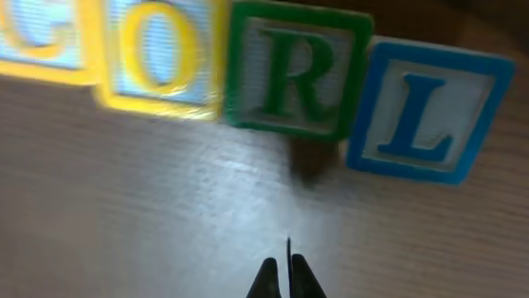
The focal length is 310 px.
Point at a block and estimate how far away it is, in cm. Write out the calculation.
Pixel: (436, 85)
Edges: (418, 179), (443, 46)
Size in the image = sqrt((443 - 418)^2 + (179 - 46)^2) = 135 px
Real size ≈ 3.1 cm
Distance = focal length * real size / size in the image = 310 * 3.1 / 135 = 7.1 cm
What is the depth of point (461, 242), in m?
0.12
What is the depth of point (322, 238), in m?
0.12
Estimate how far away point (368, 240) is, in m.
0.12
